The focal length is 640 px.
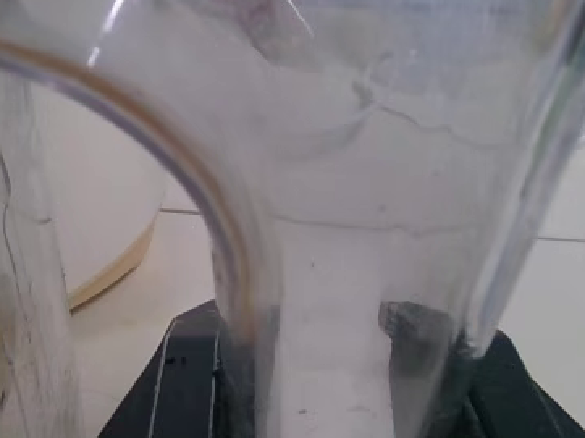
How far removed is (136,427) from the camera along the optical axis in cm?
6.0

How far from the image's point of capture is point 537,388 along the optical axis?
0.227 ft

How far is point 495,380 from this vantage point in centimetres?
7.0

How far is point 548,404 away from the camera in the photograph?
68 millimetres

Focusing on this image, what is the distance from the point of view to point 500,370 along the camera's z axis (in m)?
0.071

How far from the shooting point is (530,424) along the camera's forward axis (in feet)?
0.216

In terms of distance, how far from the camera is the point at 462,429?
6.8 cm
